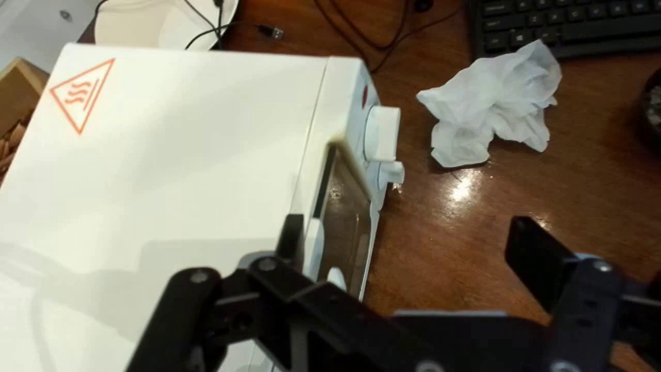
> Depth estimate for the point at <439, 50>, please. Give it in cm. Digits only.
43.1
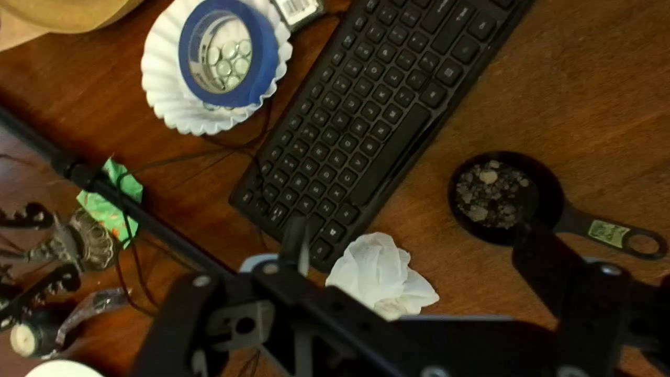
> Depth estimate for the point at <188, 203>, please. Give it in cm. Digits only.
45.3
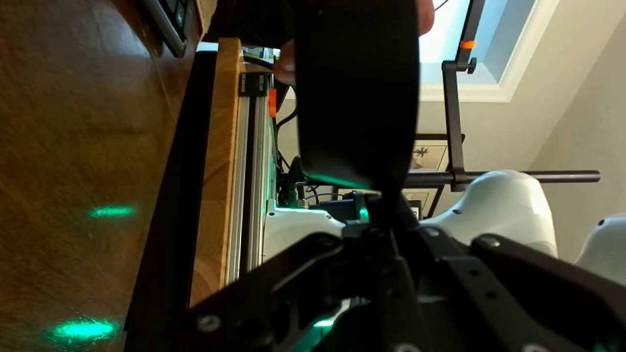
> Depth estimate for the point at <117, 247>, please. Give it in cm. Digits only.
22.0
